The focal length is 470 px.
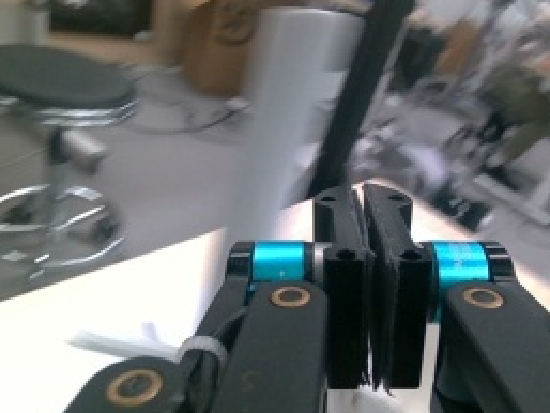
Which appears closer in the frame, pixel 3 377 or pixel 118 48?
pixel 3 377

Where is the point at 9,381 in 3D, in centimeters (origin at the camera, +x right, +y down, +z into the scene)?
(-15.7, 10.5, 28.6)

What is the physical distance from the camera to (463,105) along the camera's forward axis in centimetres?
349.8

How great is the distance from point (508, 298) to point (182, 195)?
1.73 metres

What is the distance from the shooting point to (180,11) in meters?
2.65

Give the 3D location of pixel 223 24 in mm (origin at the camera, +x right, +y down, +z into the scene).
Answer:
(-260, -946, 2482)

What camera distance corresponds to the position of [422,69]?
403.5 cm

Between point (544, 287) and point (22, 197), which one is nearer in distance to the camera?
point (544, 287)

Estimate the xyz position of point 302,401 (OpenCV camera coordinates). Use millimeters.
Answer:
(3, 23, 54)

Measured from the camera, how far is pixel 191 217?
1.66 metres

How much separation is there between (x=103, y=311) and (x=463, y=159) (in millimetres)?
3159

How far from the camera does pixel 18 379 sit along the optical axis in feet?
0.95

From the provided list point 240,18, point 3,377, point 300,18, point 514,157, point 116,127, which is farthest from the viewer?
point 514,157

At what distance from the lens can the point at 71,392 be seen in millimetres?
290

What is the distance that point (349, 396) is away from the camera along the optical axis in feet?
0.79

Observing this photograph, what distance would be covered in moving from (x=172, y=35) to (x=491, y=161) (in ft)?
7.25

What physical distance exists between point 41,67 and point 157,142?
1.06 m

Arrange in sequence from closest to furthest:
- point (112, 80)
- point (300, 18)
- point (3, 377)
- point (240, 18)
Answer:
point (300, 18), point (3, 377), point (112, 80), point (240, 18)

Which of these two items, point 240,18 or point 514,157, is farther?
point 514,157

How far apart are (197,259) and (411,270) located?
36.6 cm

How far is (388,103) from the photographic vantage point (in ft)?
11.80

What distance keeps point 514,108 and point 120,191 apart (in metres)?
2.48

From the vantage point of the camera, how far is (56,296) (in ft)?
1.18
